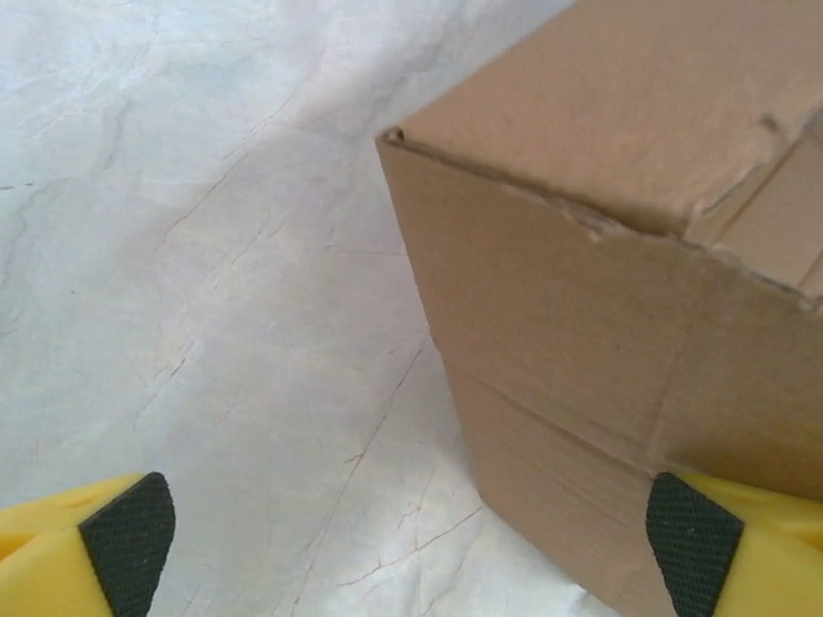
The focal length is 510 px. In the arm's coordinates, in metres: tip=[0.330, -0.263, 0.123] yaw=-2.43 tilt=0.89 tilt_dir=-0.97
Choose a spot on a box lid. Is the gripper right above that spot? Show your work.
Box lid: at (635, 108)
Going straight down, the gripper lands at: (369, 521)
Error right in the picture ≈ 0.029 m
Error up in the picture ≈ 0.052 m
Picture right, in the arm's axes = (cos(yaw), sin(yaw)) = (cos(-2.43), sin(-2.43)) = (-0.757, -0.653)
Picture up, in the arm's axes = (-sin(yaw), cos(yaw)) = (0.653, -0.757)
Move = error right · picture right + error up · picture up = 0.029 · (-0.757, -0.653) + 0.052 · (0.653, -0.757) = (0.012, -0.058) m
Goal = tip + move = (0.330, -0.263) + (0.012, -0.058) = (0.342, -0.321) m
Length of the move = √(0.012² + (-0.058)²) = 0.059 m
Lined up (within 0.02 m)? 0.059 ≥ 0.02, so no
